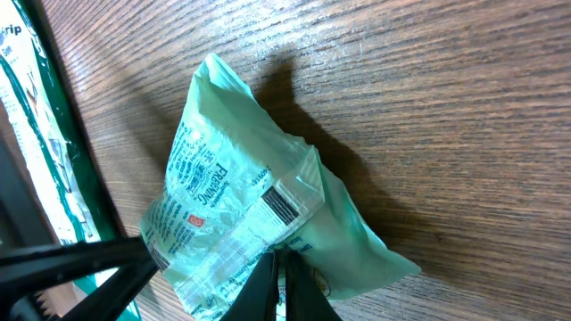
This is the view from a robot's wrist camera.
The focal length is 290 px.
(1) how far away is point (x=437, y=169) from the camera in this shot
Solution: 7.2 centimetres
(2) Length of the straight line joining point (x=111, y=157) and point (x=293, y=122)?
Solution: 14.6 centimetres
(3) How far does point (x=161, y=275) lie from the point of view of this shot?
Solution: 20.3 centimetres
(4) So how far is point (x=437, y=169) from point (x=497, y=207)?
Solution: 1.5 centimetres
(5) How far away does point (x=497, y=207) sit from the point where this was shot?
Solution: 6.7 centimetres
(6) Let me know the depth of point (x=337, y=22).
Solution: 7.4 centimetres
